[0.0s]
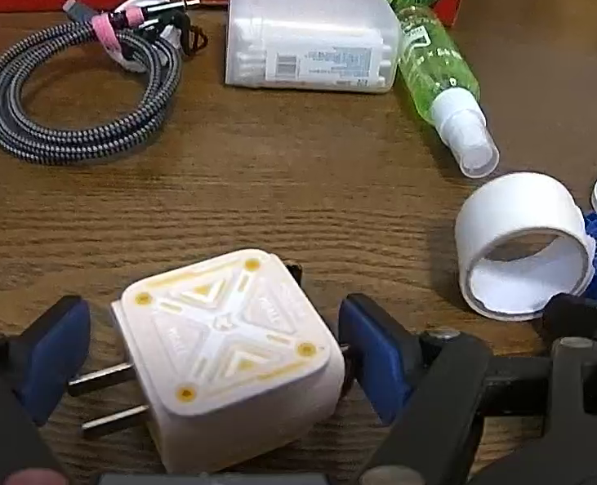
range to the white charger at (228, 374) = 121 mm
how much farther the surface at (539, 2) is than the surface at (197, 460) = 326 mm
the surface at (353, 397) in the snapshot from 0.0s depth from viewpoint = 176 mm
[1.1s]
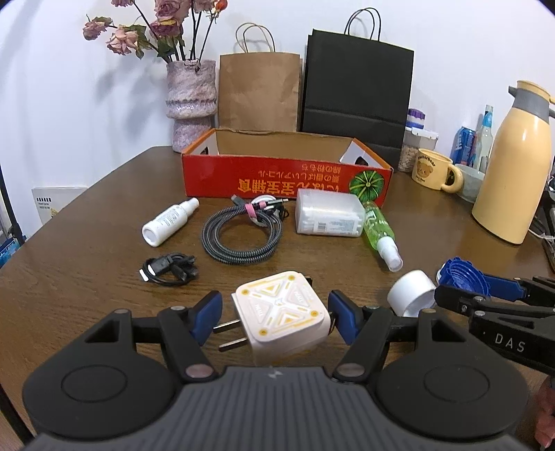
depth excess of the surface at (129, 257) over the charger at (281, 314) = 143 mm
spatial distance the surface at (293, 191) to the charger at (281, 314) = 293 mm
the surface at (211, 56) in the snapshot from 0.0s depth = 311 mm
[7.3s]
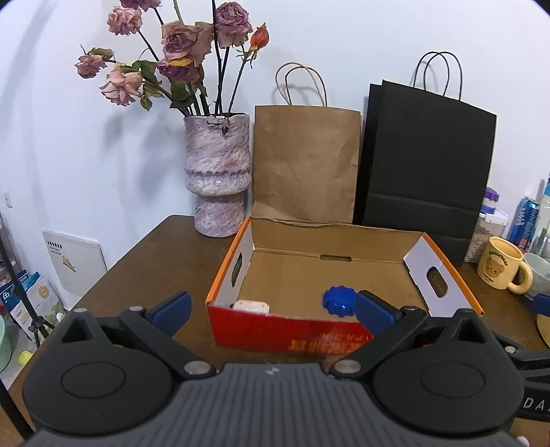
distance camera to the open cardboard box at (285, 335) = 251 mm
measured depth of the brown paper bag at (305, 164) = 472 mm
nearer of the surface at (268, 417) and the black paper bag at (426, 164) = the surface at (268, 417)
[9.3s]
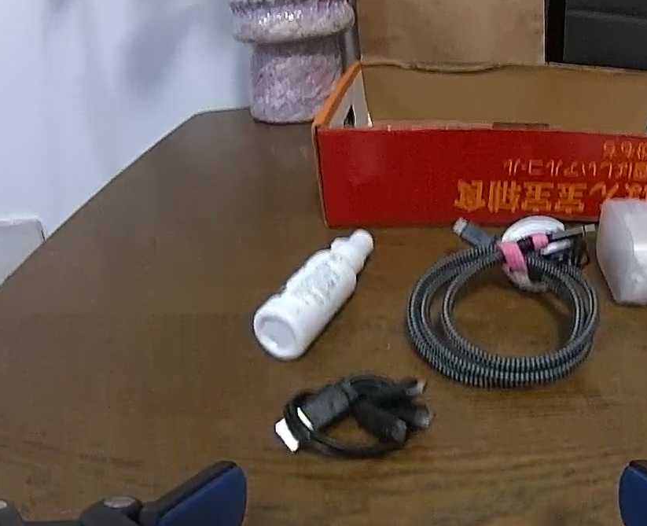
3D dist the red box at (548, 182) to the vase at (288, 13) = 343 mm
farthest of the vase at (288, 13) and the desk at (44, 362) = the vase
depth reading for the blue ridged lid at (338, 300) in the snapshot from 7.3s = 338 mm
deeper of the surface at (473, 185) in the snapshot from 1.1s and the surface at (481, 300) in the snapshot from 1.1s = the surface at (473, 185) in the snapshot from 1.1s
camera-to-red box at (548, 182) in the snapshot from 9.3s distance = 355 mm
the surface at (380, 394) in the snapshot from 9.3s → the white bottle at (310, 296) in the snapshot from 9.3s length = 67 mm
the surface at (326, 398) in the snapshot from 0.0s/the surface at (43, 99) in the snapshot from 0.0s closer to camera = the surface at (326, 398) in the snapshot from 0.0s
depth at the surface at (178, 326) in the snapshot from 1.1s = 84 mm
